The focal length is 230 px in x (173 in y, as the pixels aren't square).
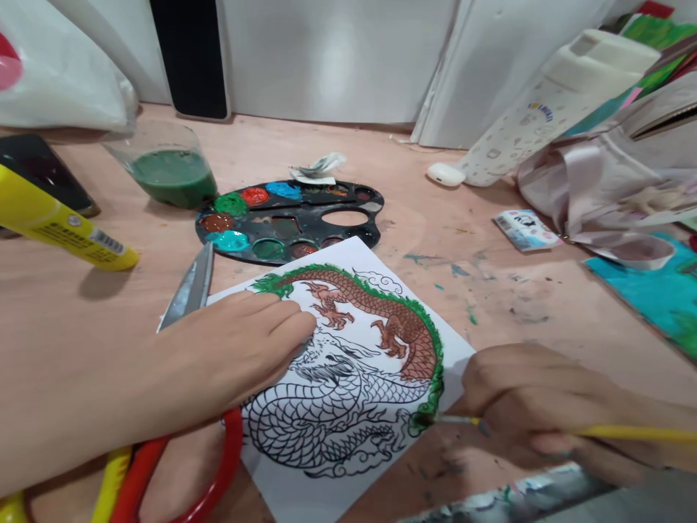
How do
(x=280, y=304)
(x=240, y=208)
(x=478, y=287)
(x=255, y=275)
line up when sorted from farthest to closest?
(x=478, y=287), (x=240, y=208), (x=255, y=275), (x=280, y=304)

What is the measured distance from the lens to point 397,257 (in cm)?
26.0

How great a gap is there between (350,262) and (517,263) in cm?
21.7

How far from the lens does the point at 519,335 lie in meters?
0.247

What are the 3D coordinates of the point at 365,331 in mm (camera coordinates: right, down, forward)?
(14, 81, 204)

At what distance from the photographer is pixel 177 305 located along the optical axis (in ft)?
0.539

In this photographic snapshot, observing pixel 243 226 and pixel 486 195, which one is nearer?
pixel 243 226

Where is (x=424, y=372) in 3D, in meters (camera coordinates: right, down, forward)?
(0.062, 0.122, 0.199)

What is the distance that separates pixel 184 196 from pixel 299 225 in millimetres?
118

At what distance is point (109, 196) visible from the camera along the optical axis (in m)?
0.210

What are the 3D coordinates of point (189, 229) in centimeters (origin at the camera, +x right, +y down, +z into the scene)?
(-15.9, -4.3, 21.3)

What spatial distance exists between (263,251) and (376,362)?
165mm

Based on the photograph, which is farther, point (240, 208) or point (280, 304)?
point (240, 208)

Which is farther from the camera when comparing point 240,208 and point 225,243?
point 240,208

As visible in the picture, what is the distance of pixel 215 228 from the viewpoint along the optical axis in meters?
0.214

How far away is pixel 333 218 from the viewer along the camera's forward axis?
0.265m

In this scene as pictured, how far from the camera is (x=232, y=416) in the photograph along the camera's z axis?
14.1 centimetres

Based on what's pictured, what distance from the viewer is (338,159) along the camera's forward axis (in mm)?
273

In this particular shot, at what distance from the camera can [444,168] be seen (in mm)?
350

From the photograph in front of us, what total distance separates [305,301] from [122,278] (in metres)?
0.157

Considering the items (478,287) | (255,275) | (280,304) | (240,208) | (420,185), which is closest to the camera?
(280,304)

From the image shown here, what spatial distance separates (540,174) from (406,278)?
304 millimetres

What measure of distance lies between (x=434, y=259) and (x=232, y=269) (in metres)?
0.216
